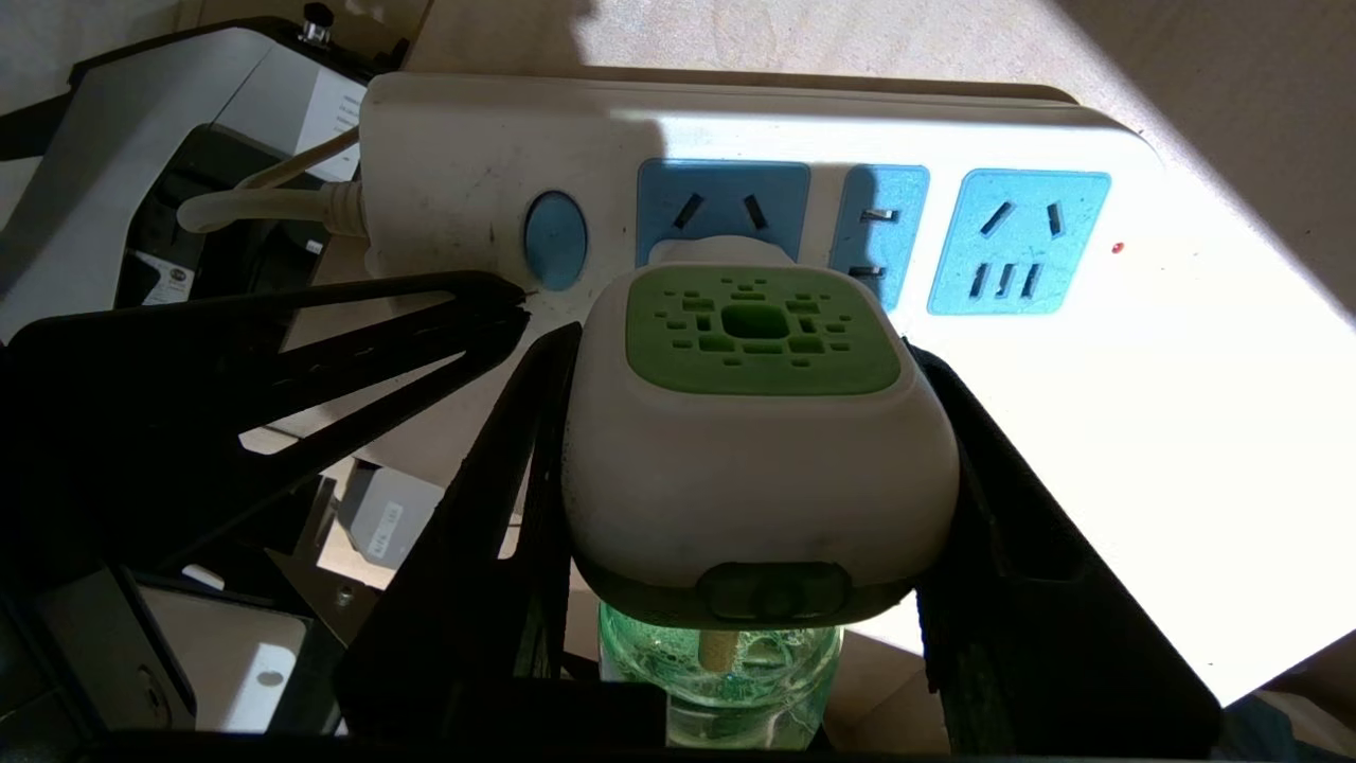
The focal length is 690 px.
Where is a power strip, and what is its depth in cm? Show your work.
Position in the image: (948, 194)
Endpoints: (365, 198), (1133, 230)
Size in pixels = sqrt((1133 - 365)^2 + (230 - 198)^2) = 769 px
True size: about 16.6 cm
Distance = focal length * true size / size in pixels = 690 * 16.6 / 769 = 14.9 cm
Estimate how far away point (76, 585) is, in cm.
9.7
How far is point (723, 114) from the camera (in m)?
0.13
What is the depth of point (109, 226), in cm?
67.3
